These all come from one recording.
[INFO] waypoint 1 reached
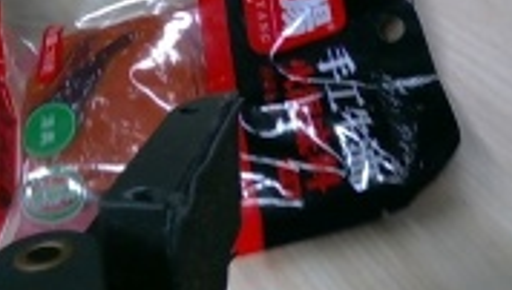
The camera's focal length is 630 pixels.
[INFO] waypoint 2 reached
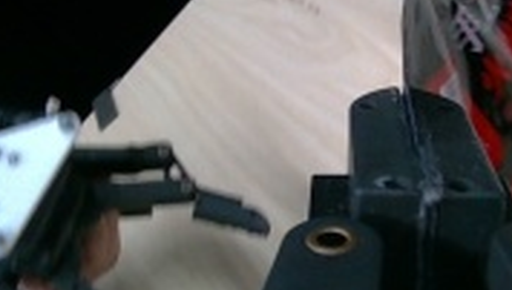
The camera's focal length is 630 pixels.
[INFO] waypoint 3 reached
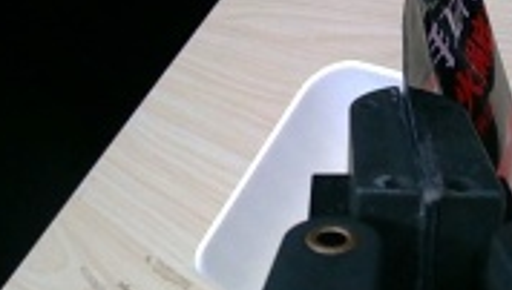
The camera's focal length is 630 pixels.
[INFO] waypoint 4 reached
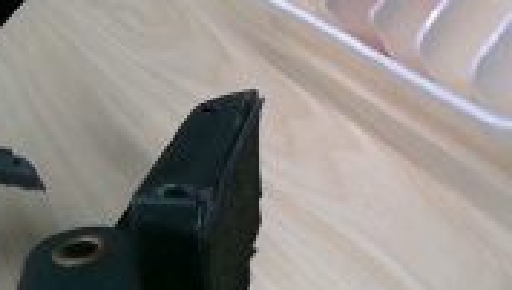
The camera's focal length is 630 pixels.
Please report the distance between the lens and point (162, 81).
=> About 39.6 centimeters.
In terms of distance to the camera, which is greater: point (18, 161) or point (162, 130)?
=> Point (162, 130).
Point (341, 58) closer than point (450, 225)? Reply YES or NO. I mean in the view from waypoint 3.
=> NO.
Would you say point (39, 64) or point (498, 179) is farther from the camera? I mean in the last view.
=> Point (39, 64).
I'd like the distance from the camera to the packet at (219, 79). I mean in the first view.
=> About 19.3 centimeters.
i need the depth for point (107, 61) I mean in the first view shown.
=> About 19.8 centimeters.
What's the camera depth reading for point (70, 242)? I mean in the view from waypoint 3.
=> About 50.2 centimeters.
